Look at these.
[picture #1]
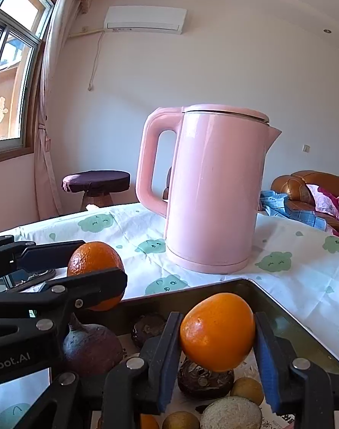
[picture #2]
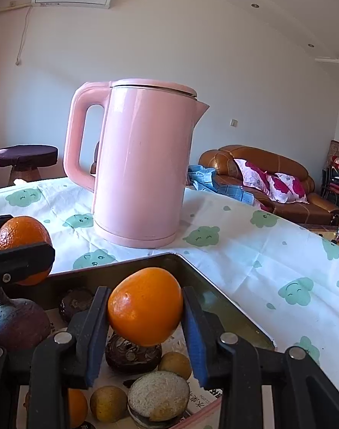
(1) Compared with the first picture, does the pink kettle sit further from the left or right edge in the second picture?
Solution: Right.
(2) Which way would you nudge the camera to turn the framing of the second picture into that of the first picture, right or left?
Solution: Left.
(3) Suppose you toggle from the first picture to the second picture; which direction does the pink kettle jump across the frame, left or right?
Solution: Left.
